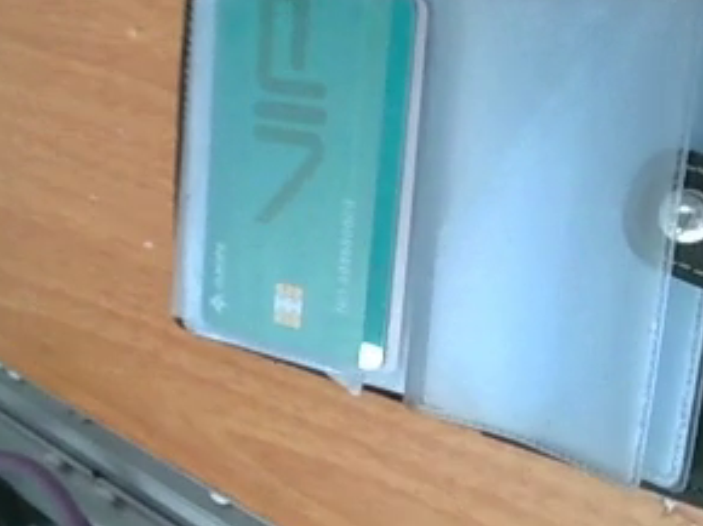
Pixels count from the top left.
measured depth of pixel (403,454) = 235 mm
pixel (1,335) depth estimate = 333 mm
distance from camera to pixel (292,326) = 235 mm
